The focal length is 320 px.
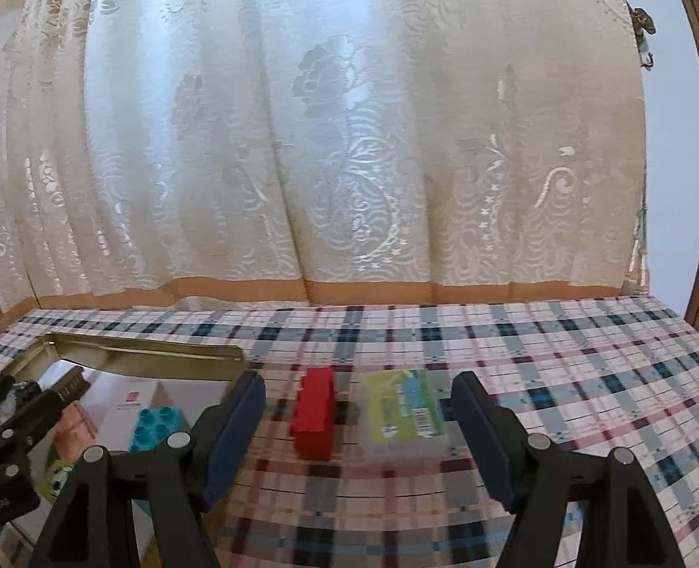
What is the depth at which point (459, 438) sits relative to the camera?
0.628 feet

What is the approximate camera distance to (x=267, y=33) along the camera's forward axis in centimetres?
25.6

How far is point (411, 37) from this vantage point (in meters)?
0.26

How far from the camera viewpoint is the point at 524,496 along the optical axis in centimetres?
5.3

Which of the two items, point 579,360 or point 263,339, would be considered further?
point 263,339

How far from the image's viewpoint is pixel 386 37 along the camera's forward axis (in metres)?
0.24

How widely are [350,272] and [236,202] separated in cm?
15.4

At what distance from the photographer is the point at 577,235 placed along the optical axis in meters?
0.31

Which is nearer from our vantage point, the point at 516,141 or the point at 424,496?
the point at 424,496

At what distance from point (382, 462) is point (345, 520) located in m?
0.04

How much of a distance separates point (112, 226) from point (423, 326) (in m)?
0.42

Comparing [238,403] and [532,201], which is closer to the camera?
[238,403]

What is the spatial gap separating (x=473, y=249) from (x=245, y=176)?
26.3 centimetres

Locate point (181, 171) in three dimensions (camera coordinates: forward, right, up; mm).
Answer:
(342, -209, 140)

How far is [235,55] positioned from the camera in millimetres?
256

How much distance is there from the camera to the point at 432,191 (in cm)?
32.5

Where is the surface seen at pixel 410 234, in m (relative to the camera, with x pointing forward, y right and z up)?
(0.337, 0.065, 0.054)
